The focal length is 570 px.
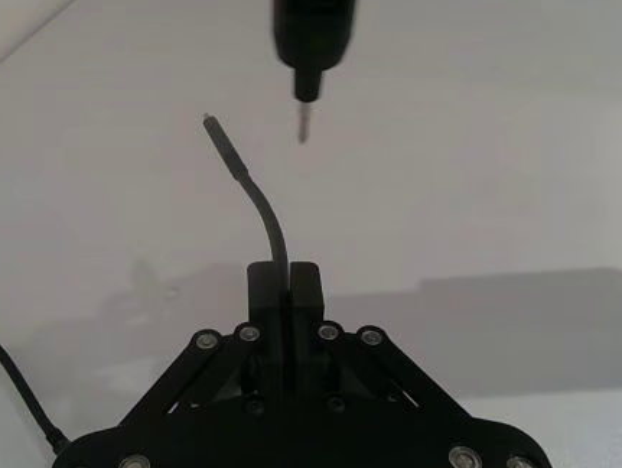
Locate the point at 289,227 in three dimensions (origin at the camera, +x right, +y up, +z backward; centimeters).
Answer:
(-1.3, 0.4, -32.3)

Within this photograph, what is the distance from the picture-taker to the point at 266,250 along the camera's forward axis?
1.016 feet

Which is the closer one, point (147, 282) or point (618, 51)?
point (147, 282)

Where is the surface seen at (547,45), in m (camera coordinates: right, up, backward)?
(0.188, 0.151, -0.465)

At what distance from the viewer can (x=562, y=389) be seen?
0.839ft

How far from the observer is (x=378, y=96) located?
0.41 m

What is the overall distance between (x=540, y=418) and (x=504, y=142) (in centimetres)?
19.2

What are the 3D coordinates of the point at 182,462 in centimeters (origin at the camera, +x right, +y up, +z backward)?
(-2.4, -4.3, -10.5)

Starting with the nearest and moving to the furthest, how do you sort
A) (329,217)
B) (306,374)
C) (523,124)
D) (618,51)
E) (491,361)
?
(306,374) < (491,361) < (329,217) < (523,124) < (618,51)

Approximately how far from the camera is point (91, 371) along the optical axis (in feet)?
0.84

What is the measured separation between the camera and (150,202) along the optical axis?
13.31 inches

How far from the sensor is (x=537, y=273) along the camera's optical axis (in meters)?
0.30

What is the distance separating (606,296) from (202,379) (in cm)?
23.1

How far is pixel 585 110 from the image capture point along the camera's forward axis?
0.40 m

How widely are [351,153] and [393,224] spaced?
0.224 ft

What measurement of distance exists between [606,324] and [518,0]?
351mm

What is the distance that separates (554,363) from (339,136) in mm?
192

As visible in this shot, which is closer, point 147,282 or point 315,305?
point 315,305

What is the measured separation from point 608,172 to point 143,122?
12.09 inches

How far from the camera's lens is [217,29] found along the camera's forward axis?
49.8 centimetres

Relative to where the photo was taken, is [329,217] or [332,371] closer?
[332,371]

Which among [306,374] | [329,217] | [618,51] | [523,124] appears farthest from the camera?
[618,51]

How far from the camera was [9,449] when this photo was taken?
232 millimetres
